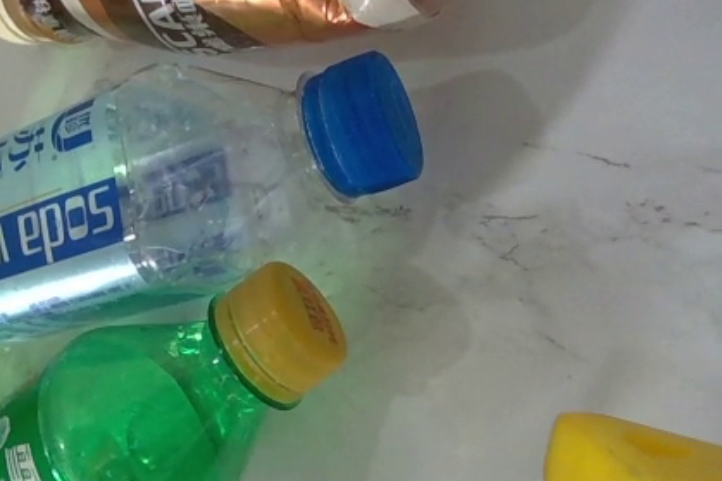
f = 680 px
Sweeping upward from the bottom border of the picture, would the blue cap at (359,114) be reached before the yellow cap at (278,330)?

No.

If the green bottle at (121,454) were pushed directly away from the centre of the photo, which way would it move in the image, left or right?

Left.

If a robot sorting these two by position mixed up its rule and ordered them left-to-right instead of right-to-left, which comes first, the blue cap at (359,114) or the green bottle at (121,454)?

The green bottle.

